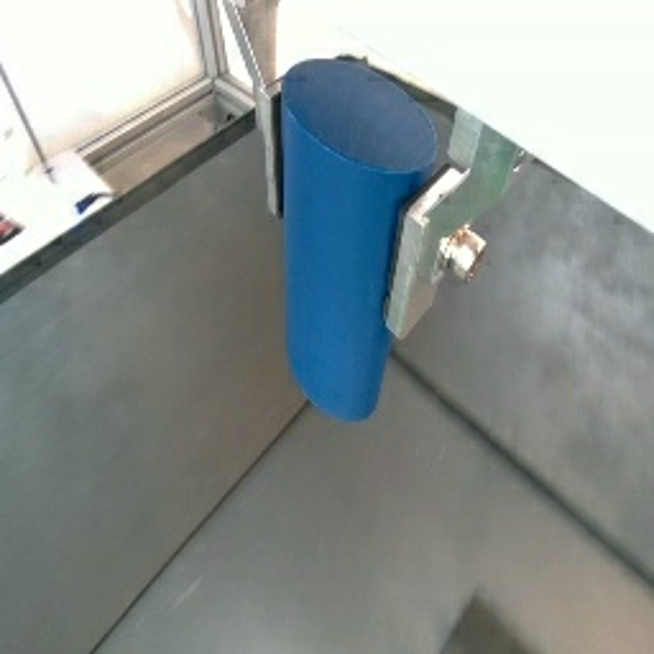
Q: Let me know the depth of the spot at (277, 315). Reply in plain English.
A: Looks like 41.4 cm.
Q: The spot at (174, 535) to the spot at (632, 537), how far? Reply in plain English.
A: My estimate is 40.2 cm.
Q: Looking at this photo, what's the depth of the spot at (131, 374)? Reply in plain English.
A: Its depth is about 34.0 cm.
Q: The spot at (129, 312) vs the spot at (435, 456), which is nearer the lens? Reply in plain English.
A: The spot at (129, 312), it seems.
